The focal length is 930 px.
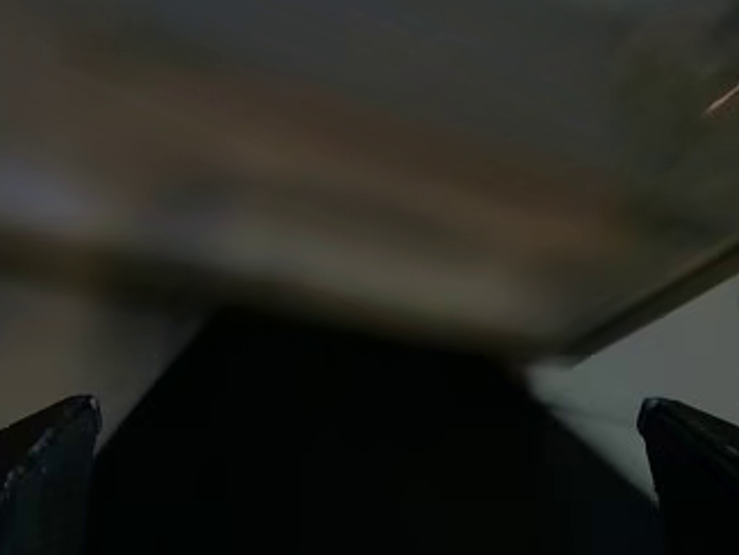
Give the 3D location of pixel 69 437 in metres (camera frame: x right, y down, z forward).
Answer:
(-0.032, 0.017, 0.096)

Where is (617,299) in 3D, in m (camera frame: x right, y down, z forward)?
(0.169, 0.015, 0.644)

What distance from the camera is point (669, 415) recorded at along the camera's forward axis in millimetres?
109

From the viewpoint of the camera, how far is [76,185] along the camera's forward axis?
49.2cm

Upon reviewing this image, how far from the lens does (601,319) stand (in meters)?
0.665

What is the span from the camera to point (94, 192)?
49.9cm

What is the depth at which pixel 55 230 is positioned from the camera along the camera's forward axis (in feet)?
1.717

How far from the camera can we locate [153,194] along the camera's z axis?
0.508 m

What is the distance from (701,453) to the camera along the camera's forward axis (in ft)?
0.323

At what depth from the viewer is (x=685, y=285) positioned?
62.5 cm

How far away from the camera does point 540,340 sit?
68.6cm
